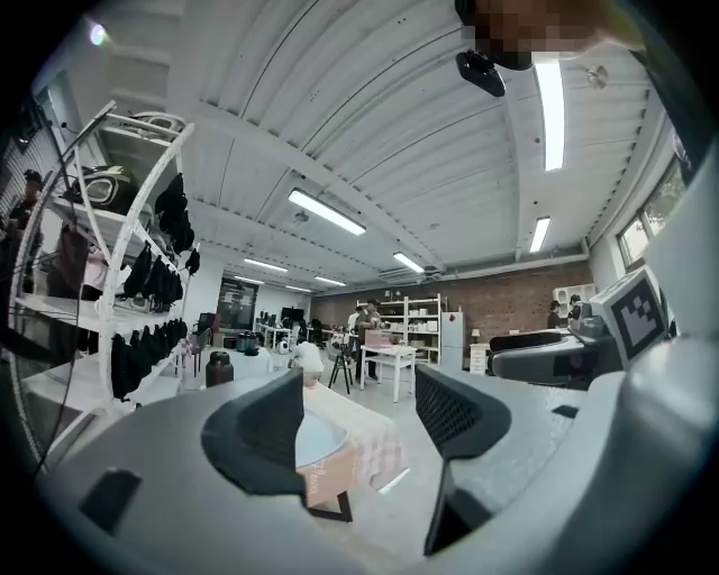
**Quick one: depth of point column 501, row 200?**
192.5cm.

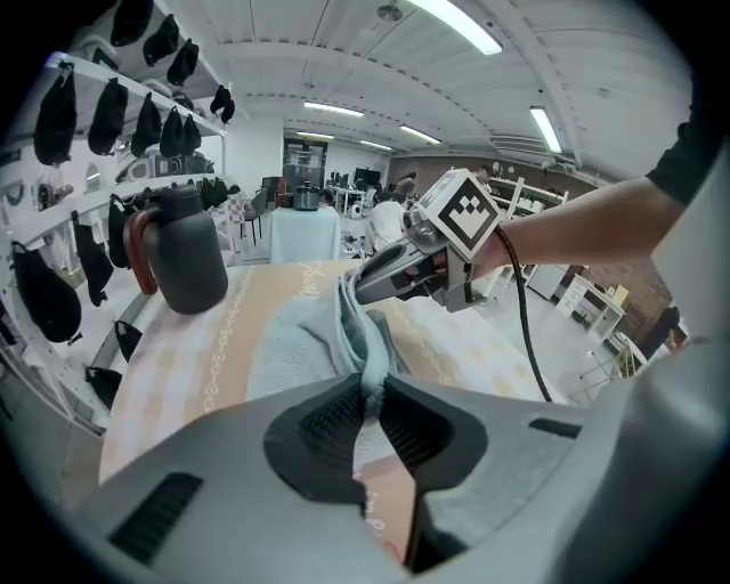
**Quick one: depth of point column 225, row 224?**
155.5cm.

